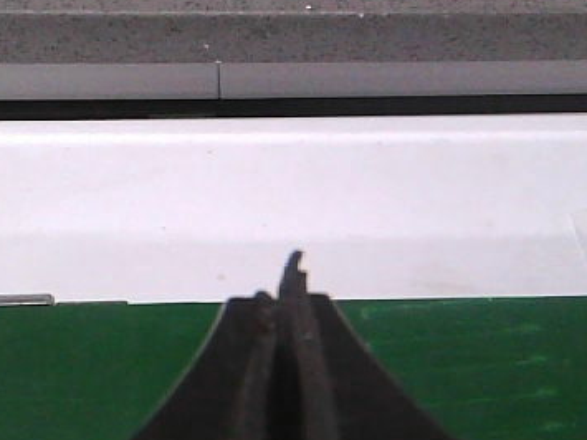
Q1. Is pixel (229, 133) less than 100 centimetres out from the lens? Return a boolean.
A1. true

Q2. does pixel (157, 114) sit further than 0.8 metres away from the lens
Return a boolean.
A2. false

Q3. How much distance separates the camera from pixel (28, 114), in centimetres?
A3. 51.3 centimetres

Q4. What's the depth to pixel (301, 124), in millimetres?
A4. 524 millimetres

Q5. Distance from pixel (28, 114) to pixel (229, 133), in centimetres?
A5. 12.8 centimetres

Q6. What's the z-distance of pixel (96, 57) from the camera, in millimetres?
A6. 461 millimetres

